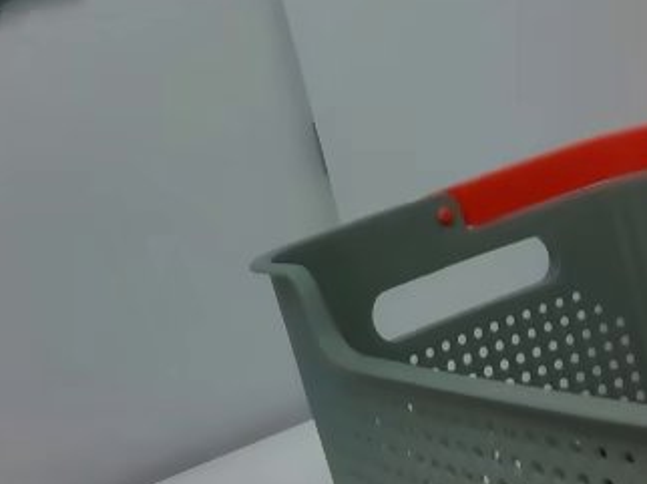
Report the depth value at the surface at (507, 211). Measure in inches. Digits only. 25.2
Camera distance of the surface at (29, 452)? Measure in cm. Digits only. 91.2
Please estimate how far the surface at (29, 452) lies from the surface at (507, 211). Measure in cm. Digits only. 45.3
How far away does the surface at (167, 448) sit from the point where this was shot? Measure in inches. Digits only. 37.5
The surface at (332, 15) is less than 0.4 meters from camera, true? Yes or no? No.
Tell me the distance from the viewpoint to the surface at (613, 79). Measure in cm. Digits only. 70.3
